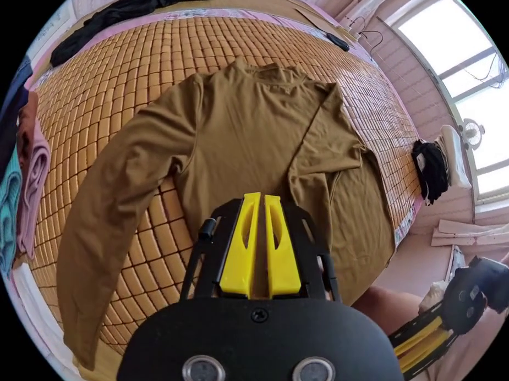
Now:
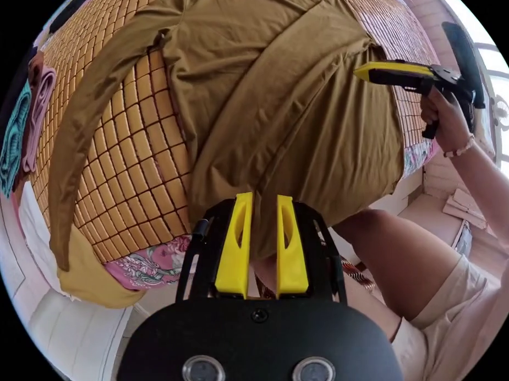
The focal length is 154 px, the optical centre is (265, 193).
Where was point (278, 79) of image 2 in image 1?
hidden
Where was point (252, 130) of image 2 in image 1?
hidden
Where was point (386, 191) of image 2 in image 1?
[382, 270]
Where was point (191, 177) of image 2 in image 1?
hidden
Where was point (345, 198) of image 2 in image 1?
[354, 292]
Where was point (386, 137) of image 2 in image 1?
[380, 232]
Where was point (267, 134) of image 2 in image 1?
hidden
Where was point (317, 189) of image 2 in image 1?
hidden
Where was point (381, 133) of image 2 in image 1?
[377, 231]
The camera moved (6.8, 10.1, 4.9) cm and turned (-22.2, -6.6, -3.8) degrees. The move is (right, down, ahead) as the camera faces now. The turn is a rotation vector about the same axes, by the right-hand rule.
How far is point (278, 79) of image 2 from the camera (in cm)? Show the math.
Same point in image 1: hidden, so can't triangulate
Estimated depth: about 16.2 cm
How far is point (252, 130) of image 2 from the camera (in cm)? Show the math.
Same point in image 1: hidden, so can't triangulate
Estimated depth: about 17.1 cm
